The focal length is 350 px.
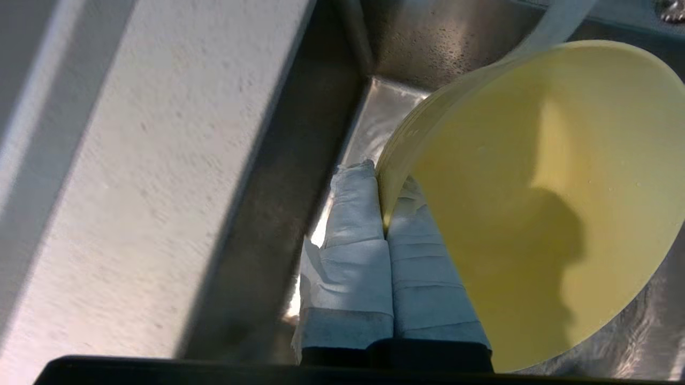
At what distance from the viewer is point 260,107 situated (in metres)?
0.278

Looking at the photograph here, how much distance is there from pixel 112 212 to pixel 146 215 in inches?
1.21

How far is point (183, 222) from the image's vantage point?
27.7cm

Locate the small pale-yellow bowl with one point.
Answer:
[540,203]

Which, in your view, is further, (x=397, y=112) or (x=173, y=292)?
(x=397, y=112)

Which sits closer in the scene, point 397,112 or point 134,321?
point 134,321

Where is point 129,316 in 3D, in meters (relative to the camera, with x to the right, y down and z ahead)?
(-0.172, 0.099, 0.275)

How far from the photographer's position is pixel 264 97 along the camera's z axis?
0.278 metres

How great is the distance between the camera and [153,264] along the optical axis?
10.90 inches

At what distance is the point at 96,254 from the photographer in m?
0.282

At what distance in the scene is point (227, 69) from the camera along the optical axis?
282mm

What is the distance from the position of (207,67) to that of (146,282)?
18.2cm

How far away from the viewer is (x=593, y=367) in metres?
0.413

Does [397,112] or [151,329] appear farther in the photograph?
[397,112]

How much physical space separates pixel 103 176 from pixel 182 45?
0.129m

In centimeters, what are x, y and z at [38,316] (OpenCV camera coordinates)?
(-25.0, 10.2, 28.1)

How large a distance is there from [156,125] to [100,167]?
0.196ft

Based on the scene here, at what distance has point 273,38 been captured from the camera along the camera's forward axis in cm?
28.2
